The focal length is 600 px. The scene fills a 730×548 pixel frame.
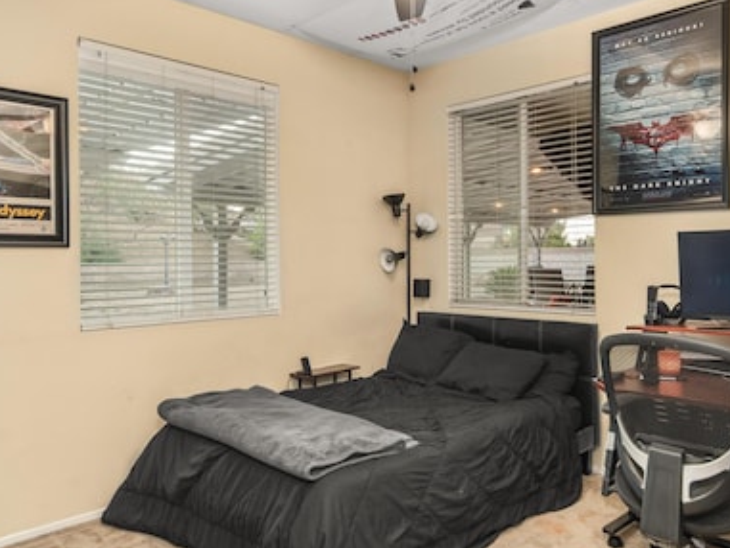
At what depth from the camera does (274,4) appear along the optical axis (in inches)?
132

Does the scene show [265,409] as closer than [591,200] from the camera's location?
Yes

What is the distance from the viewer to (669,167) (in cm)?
303

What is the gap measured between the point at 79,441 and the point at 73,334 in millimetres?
520

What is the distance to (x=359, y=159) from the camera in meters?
4.23

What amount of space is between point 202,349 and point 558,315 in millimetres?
2143

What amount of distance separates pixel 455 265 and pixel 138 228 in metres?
2.10

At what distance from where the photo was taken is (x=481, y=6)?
3131mm

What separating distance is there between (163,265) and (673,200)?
2.77m

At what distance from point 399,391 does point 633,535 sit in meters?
1.46

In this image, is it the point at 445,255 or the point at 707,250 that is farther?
the point at 445,255

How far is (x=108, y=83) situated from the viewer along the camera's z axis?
3.19 meters

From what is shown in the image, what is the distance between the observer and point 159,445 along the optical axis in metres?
3.00

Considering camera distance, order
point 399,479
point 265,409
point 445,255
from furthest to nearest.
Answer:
1. point 445,255
2. point 265,409
3. point 399,479

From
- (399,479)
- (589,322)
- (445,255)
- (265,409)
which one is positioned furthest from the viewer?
(445,255)

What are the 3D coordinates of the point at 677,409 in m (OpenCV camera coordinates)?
(1.02, 0.44, 1.87)

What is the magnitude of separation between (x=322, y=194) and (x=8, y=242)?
178 cm

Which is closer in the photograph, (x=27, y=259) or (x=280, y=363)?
(x=27, y=259)

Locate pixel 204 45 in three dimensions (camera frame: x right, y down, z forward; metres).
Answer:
(-0.90, -1.31, 3.49)

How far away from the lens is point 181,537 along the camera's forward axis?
274 centimetres

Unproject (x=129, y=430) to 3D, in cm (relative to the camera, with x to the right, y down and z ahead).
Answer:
(-118, 79, 325)

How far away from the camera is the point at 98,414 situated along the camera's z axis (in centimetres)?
316

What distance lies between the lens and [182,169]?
11.4 feet
